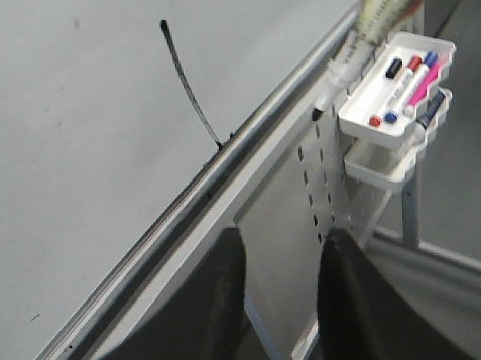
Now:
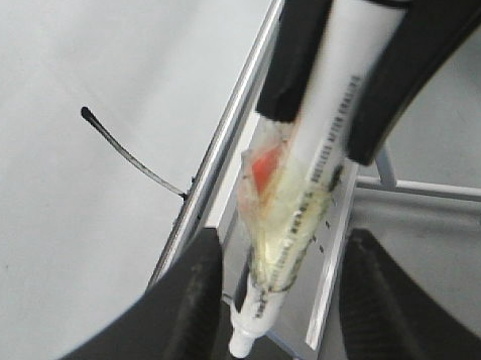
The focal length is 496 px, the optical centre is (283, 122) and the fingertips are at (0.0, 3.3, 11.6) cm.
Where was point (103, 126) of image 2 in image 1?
[174, 45]
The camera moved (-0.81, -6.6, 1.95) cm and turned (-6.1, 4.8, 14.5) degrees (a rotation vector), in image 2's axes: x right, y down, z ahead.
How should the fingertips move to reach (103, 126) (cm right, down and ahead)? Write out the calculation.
Match in image 1: (174, 45)
Lens distortion: small
With the camera's turn undone = (174, 45) rotated by (6.1, -4.8, -14.5) degrees = (104, 25)
Parallax in y = 25 - 126 = -101 px
Pixels from centre = 25 - 122 = -97 px
Depth = (focal length · move down - pixels from centre · move ahead) / parallax = (496 · (-6.6) - (-97) · 1.95) / (-101) = (-3273.6 - (-189.15)) / (-101) = -3084.45 / (-101) = 30.5 cm
Right of the camera = (x - centre x) · depth / focal length = (103 - 283) · 30.5 / 496 = -11.1 cm
Down from the camera = (y - centre y) · depth / focal length = (126 - 122) · 30.5 / 496 = 0.2 cm
From the fingertips = (right, down, depth) - fingertips = (-11.1, 0.2, 30.5) - (0.0, 3.3, 11.6) = (-11.1, -3.1, 18.9) cm
Between the fingers? no
